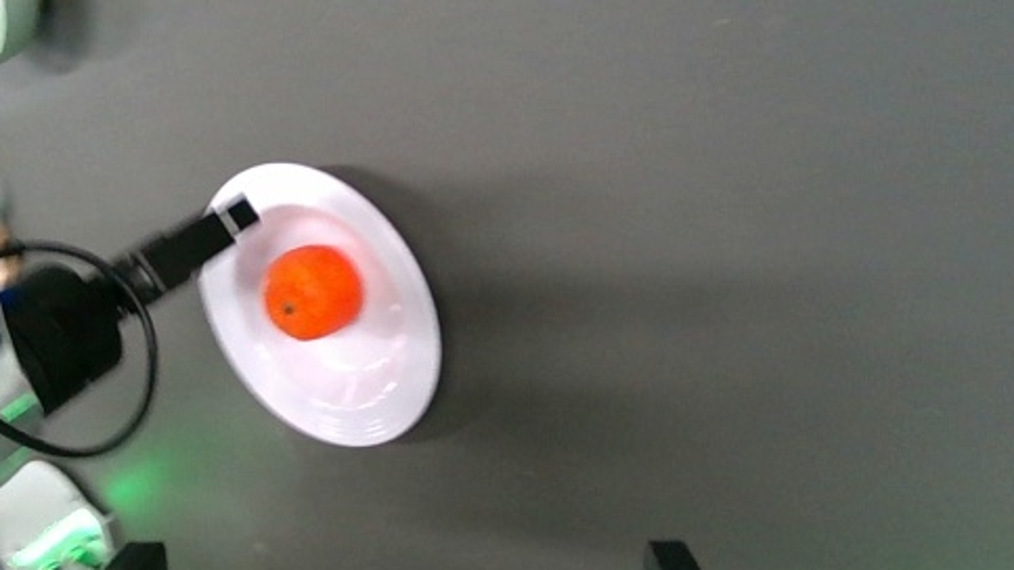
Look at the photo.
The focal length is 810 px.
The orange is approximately 0.068 m in width.
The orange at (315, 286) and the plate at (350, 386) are 0.097 m apart.
